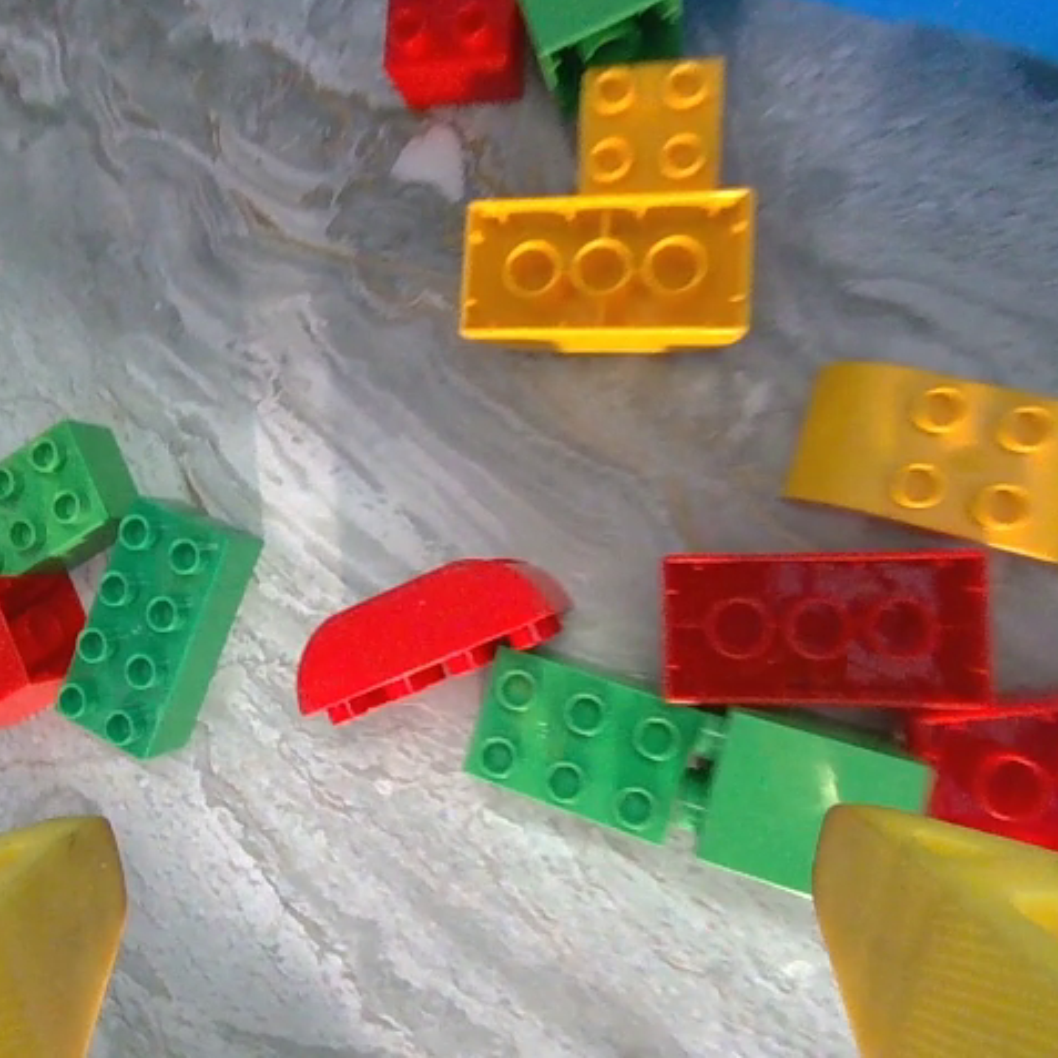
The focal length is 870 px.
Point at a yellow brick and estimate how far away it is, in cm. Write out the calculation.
Pixel: (992, 464)
Edge pixels: (937, 531), (974, 382)
Size in pixels = sqrt((974 - 937)**2 + (531 - 382)**2) = 154 px
Actual size ~ 3.1 cm
Depth = focal length * actual size / size in pixels = 870 * 3.1 / 154 = 17.5 cm
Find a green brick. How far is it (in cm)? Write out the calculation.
Pixel: (174, 582)
Edge pixels: (112, 742), (200, 512)
Size in pixels = sqrt((200 - 112)**2 + (742 - 512)**2) = 246 px
Actual size ~ 6.4 cm
Depth = focal length * actual size / size in pixels = 870 * 6.4 / 246 = 22.6 cm
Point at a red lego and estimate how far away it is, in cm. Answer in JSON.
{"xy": [435, 626], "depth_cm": 19.2}
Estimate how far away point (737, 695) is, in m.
0.18
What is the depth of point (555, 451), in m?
0.22
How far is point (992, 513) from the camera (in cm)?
17.3
